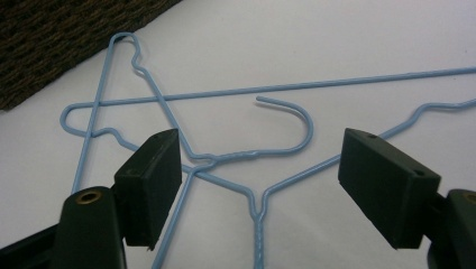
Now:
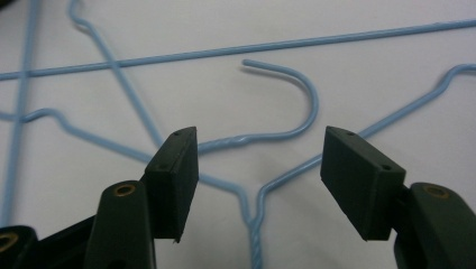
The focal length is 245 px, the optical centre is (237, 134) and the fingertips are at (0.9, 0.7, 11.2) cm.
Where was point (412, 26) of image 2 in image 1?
[390, 74]
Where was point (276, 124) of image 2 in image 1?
[280, 144]
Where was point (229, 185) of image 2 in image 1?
[240, 187]
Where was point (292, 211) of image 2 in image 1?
[290, 209]
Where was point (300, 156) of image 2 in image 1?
[298, 167]
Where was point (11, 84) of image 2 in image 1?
[86, 111]
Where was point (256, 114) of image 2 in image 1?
[265, 136]
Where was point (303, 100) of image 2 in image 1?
[302, 127]
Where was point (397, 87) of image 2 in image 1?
[378, 119]
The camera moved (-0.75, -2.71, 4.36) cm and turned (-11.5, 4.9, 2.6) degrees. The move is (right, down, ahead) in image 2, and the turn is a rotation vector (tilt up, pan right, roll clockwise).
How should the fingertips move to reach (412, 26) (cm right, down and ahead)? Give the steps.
In image 1: (390, 74)
Lens distortion: small
Without the rotation = (390, 74) rotated by (11.5, -4.9, -2.6) degrees = (368, 16)
Shift in x = 368 - 412 = -44 px
Pixels from centre = 368 - 237 = 131 px
Depth = (focal length * move right - pixels from centre * move ahead) / shift = (245 * (-0.75) - 131 * 4.36) / (-44) = (-183.75 - 571.16) / (-44) = -754.91 / (-44) = 17.2 cm
Right of the camera ≈ 12.4 cm
Down from the camera ≈ -7.7 cm
From the fingertips = (right, down, depth) - fingertips = (12.4, -7.7, 17.2) - (0.9, 0.7, 11.2) = (11.5, -8.4, 6.0) cm
Between the fingers? no
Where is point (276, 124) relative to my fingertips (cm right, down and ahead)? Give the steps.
In image 1: (280, 144)
Lens distortion: small
Without the rotation = (280, 144) rotated by (11.5, -4.9, -2.6) degrees = (258, 93)
Shift in y = 93 - 124 = -31 px
Pixels from centre = 93 - 134 = -41 px
Depth = (focal length * move down - pixels from centre * move ahead) / shift = (245 * (-2.71) - (-41) * 4.36) / (-31) = (-663.95 - (-178.76)) / (-31) = -485.19 / (-31) = 15.7 cm
Right of the camera = (x - centre x) * depth / focal length = (276 - 237) * 15.7 / 245 = 2.5 cm
Down from the camera = (y - centre y) * depth / focal length = (124 - 134) * 15.7 / 245 = -0.6 cm
From the fingertips = (right, down, depth) - fingertips = (2.5, -0.6, 15.7) - (0.9, 0.7, 11.2) = (1.6, -1.3, 4.5) cm
Between the fingers? no
